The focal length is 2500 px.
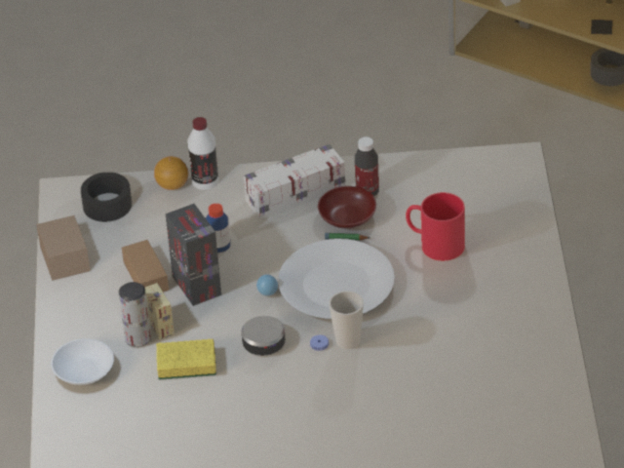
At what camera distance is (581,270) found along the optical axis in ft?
20.498

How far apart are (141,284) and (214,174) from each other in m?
0.461

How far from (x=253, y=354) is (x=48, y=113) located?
6.918 feet

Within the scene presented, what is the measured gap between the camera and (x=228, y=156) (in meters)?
6.636

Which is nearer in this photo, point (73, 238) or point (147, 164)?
point (73, 238)

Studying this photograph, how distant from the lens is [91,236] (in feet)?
16.890

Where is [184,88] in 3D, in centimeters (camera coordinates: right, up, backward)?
(-34.9, 40.0, -685.9)

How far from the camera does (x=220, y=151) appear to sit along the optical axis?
6653mm

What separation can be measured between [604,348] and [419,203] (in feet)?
3.436

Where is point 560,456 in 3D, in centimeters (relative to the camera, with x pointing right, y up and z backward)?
(46.0, -41.3, -463.6)

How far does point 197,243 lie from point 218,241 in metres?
0.196

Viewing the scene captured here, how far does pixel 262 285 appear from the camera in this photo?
496.5 cm

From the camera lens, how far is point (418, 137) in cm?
665.7

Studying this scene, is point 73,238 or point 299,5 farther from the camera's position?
point 299,5

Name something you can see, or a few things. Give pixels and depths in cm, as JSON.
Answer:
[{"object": "gear", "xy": [319, 342], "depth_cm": 487.4}, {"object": "mug", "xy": [441, 225], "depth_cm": 498.0}]

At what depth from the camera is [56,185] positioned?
5271 mm

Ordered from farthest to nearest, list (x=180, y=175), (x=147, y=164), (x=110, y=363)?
(x=147, y=164) > (x=180, y=175) > (x=110, y=363)

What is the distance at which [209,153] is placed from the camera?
5.179 metres
